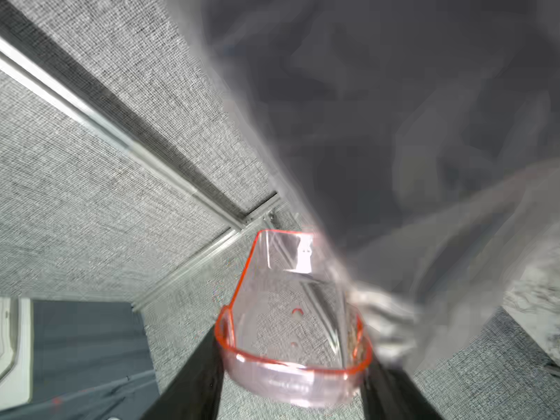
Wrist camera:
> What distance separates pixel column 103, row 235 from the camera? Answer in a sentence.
From the lens, pixel column 103, row 235 is about 60.6 centimeters away.
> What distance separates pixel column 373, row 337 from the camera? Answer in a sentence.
From the lens, pixel column 373, row 337 is about 9.1 centimeters away.
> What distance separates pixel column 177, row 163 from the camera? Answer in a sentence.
From the lens, pixel column 177, row 163 is about 56.7 centimeters away.
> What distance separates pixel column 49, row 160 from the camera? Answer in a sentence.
From the lens, pixel column 49, row 160 is about 42.0 centimeters away.
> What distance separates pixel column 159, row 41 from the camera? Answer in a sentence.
From the lens, pixel column 159, row 41 is about 37.1 centimeters away.
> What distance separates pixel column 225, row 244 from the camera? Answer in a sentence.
From the lens, pixel column 225, row 244 is about 89.4 centimeters away.
